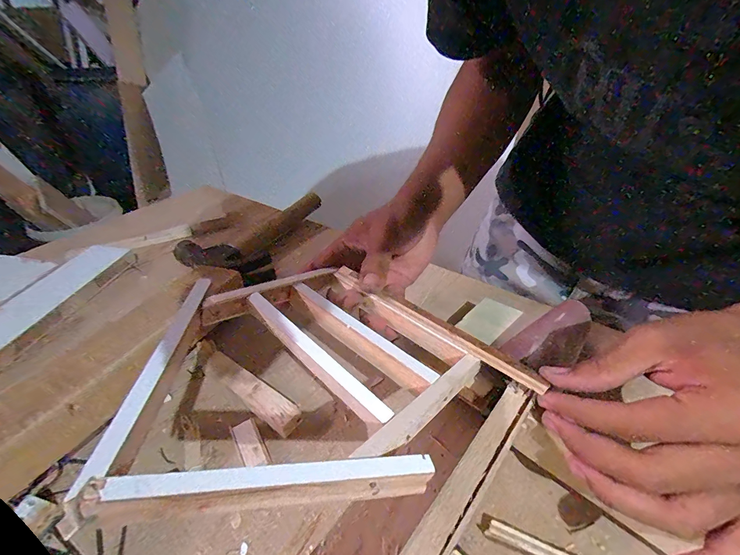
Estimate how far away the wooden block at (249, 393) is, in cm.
29.1
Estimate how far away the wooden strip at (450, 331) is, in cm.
26.0
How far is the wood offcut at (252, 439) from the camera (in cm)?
26.0
